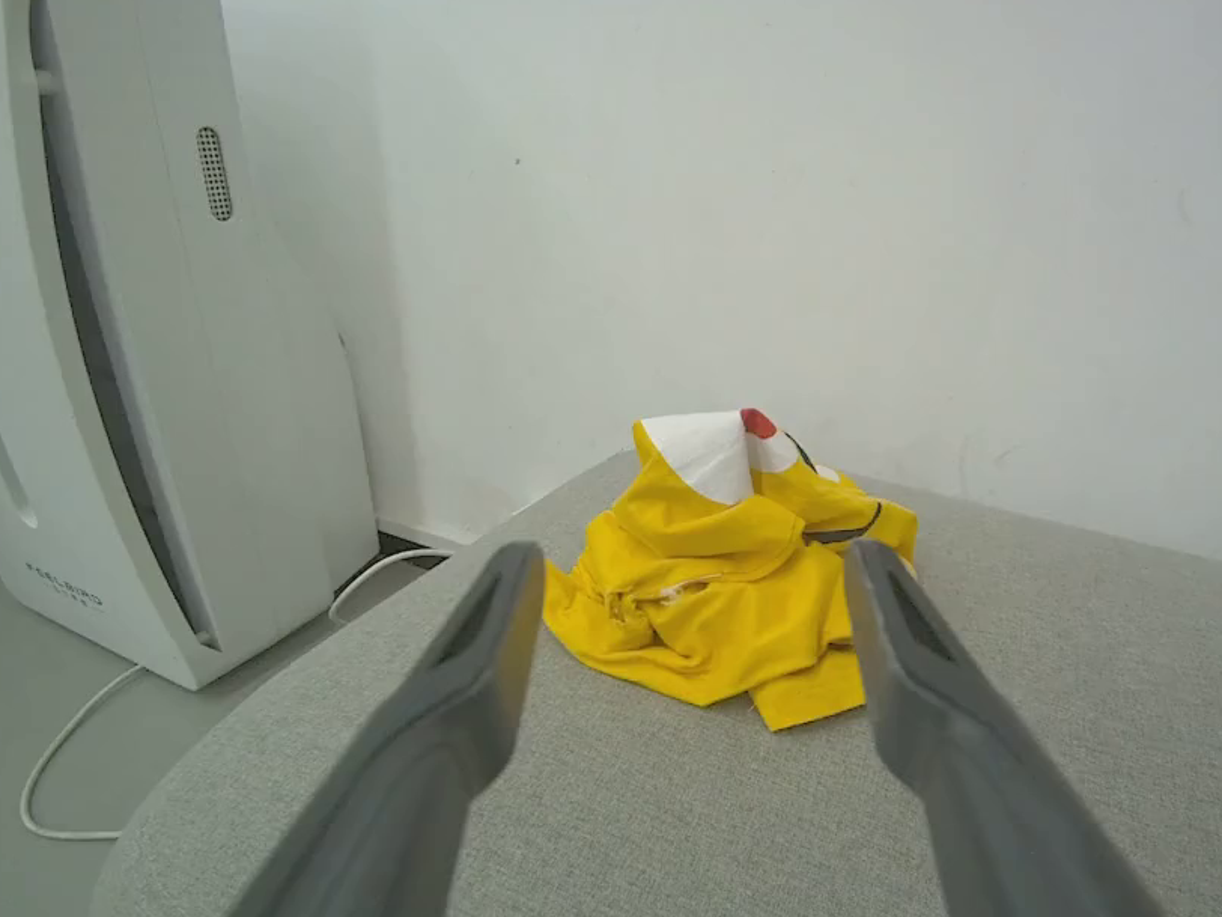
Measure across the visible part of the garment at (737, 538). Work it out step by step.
Actual size ≈ 13.5 cm
Edge pixels: (684, 699), (774, 426)
Apparent size = √((774 − 684)² + (699 − 426)²) = 287 px
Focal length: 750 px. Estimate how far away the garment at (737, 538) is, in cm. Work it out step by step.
Distance = focal length × actual size / apparent size = 750 × 13.5 / 287 = 35.3 cm
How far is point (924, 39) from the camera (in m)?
0.622
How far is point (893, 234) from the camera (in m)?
0.689
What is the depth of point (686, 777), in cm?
31.0
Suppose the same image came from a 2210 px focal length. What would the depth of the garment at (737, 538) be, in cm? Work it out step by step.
Distance = focal length × actual size / apparent size = 2210 × 13.5 / 287 = 104.0 cm
